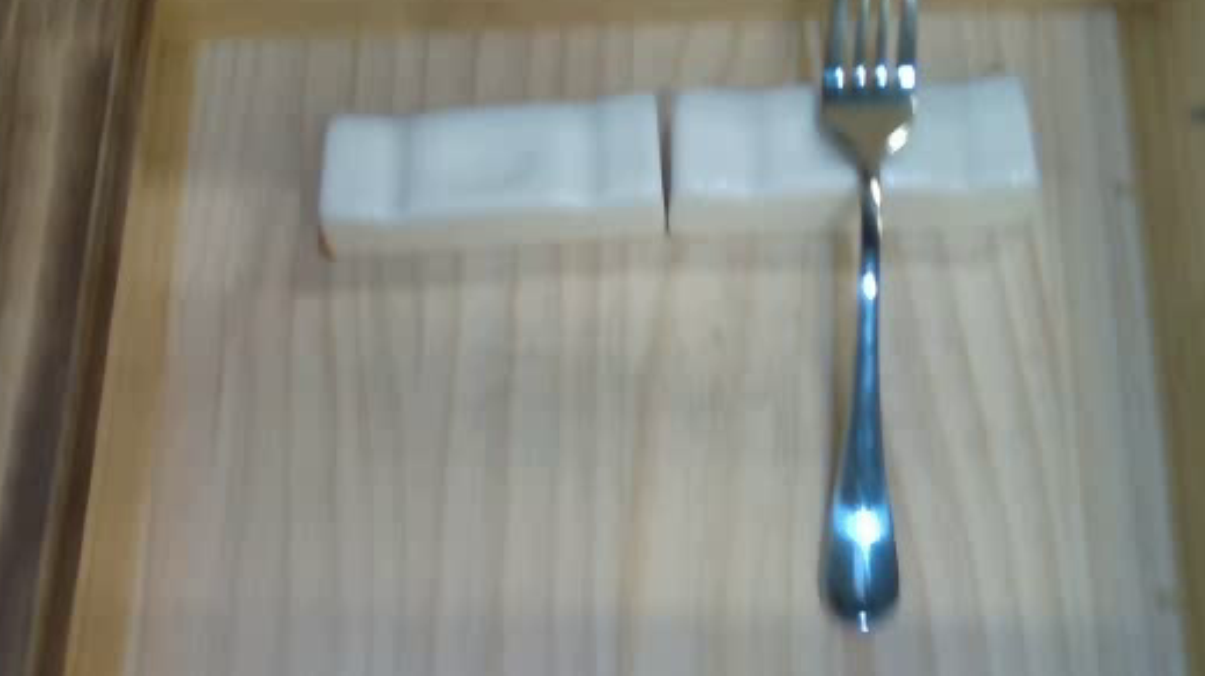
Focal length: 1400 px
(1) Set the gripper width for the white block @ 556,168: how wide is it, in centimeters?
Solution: Roughly 4.3 cm.
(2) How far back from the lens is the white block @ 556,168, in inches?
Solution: Looks like 16.7 in.
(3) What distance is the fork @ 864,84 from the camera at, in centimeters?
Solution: Close to 41.4 cm.
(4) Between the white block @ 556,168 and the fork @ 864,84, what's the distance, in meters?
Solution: About 0.093 m, straight-line.
